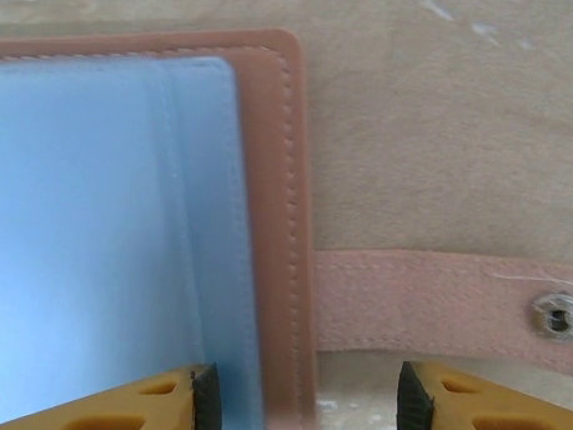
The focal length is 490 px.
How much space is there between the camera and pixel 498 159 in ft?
0.304

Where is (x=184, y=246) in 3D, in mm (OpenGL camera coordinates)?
(-20, -6, -96)

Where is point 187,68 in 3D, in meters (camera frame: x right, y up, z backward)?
(-0.017, 0.026, -0.087)

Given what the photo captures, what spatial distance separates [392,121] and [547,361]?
0.203 feet

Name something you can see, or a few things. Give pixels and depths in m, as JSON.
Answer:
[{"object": "light-blue panel", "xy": [60, 223], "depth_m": 0.094}]

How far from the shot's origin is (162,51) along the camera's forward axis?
0.089m

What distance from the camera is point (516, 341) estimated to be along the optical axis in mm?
102

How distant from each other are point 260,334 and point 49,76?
0.205ft

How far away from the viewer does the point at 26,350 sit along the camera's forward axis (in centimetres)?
10.2

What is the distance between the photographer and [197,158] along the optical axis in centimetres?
9.1

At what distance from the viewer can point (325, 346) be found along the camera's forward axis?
0.336 feet

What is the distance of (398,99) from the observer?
0.090 meters

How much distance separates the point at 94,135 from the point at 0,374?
0.179 ft

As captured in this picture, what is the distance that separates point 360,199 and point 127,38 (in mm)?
52

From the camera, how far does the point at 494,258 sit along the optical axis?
0.098 meters
